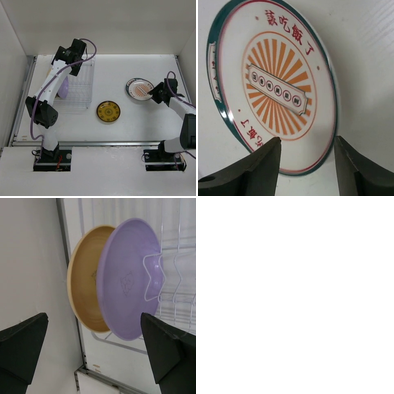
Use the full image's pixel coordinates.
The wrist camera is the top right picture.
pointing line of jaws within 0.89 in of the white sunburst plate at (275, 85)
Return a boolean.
false
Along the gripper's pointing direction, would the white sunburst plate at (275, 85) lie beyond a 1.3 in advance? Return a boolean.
true
